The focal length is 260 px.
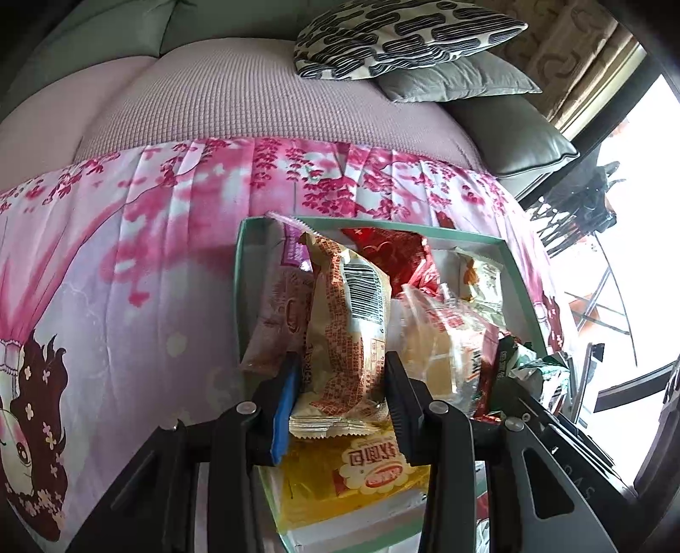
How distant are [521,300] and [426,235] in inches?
5.76

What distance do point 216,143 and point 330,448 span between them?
289 millimetres

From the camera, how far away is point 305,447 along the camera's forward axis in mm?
111

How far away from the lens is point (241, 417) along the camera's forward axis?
72 millimetres

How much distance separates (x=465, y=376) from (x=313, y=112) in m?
0.347

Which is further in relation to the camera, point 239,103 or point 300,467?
point 239,103

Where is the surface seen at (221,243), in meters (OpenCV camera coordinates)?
(-0.088, -0.037, 0.180)

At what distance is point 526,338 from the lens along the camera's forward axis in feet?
0.786

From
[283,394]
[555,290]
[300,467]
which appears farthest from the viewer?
[555,290]

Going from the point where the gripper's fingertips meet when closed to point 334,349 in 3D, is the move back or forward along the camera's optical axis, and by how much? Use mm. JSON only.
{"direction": "back", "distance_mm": 27}

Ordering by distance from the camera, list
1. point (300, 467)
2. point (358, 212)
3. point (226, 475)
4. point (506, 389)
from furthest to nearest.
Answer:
point (358, 212)
point (506, 389)
point (300, 467)
point (226, 475)

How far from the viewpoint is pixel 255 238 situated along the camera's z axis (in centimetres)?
16.1

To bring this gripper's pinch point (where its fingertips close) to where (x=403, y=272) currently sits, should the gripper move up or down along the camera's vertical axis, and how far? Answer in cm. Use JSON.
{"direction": "up", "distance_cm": 4.8}

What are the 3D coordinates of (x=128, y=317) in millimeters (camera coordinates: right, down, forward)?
(-143, 17, 135)

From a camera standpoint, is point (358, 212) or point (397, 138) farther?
point (397, 138)

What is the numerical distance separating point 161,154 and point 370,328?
26.8 cm

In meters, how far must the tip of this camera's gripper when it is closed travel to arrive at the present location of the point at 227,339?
0.076

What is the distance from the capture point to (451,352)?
0.116 meters

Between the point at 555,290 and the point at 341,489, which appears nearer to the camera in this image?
the point at 341,489

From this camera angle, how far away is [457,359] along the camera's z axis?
0.118 metres

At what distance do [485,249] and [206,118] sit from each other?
372mm

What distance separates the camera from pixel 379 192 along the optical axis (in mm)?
259

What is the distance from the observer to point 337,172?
25.3 cm

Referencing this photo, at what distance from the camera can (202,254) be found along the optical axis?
0.564 ft

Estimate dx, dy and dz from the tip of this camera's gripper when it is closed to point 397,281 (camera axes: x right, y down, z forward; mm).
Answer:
(37, -42, 30)

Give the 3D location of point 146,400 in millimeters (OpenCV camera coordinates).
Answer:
(-120, 67, 120)
